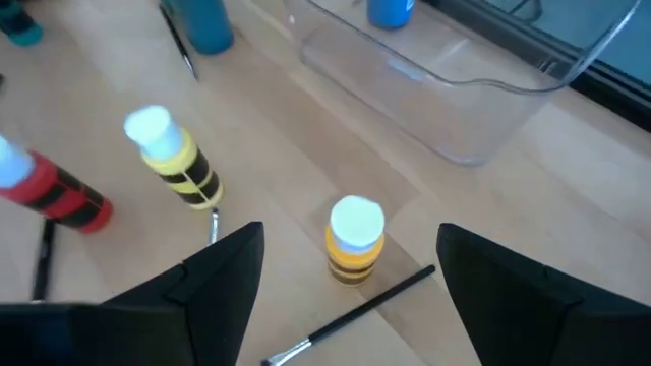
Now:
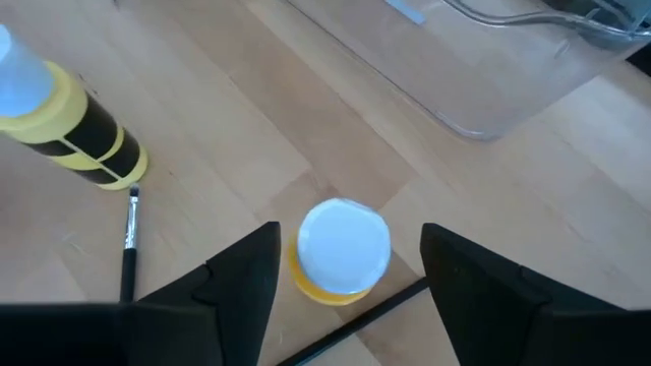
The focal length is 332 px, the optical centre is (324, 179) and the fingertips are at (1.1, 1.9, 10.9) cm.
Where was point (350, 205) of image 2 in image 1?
[359, 199]
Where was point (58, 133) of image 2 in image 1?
[181, 168]
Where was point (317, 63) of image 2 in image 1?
[341, 114]
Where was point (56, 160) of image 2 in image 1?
[173, 186]
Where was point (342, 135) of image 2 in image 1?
[361, 166]
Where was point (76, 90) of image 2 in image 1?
[192, 142]
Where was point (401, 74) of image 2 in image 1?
[405, 119]
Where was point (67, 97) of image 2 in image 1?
[189, 146]
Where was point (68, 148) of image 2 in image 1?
[184, 177]
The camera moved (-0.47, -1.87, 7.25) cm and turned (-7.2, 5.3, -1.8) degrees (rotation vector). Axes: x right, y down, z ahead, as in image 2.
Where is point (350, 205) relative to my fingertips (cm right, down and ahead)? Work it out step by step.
Same point in image 1: (359, 199)
Lens distortion: small
Corrected for the turn = (359, 199) rotated by (7.2, -5.3, 1.8) degrees = (328, 158)
Parallax in y = 158 - 205 = -47 px
Pixels from centre = 158 - 179 = -21 px
Depth = (focal length * move down - pixels from centre * move ahead) / parallax = (332 * (-1.87) - (-21) * 7.25) / (-47) = (-620.84 - (-152.25)) / (-47) = -468.59 / (-47) = 10.0 cm
Right of the camera = (x - centre x) * depth / focal length = (350 - 324) * 10.0 / 332 = 0.8 cm
Down from the camera = (y - centre y) * depth / focal length = (205 - 179) * 10.0 / 332 = 0.8 cm
From the fingertips = (right, down, depth) - fingertips = (0.8, 0.8, 10.0) - (1.1, 1.9, 10.9) = (-0.3, -1.1, -0.9) cm
Between the fingers? maybe
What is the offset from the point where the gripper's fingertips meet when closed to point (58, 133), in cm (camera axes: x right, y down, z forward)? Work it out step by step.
Same point in image 1: (181, 168)
Lens distortion: small
Corrected for the turn = (181, 168) rotated by (7.2, -5.3, 1.8) degrees = (142, 119)
Parallax in x = 142 - 58 = 84 px
Pixels from centre = 142 - 324 = -182 px
Depth = (focal length * move right - pixels from centre * move ahead) / parallax = (332 * (-0.47) - (-182) * 7.25) / 84 = (-156.04 - (-1319.5)) / 84 = 1163.46 / 84 = 13.9 cm
Right of the camera = (x - centre x) * depth / focal length = (58 - 324) * 13.9 / 332 = -11.1 cm
Down from the camera = (y - centre y) * depth / focal length = (133 - 179) * 13.9 / 332 = -1.9 cm
From the fingertips = (right, down, depth) - fingertips = (-11.1, -1.9, 13.9) - (1.1, 1.9, 10.9) = (-12.2, -3.8, 3.0) cm
Between the fingers? no
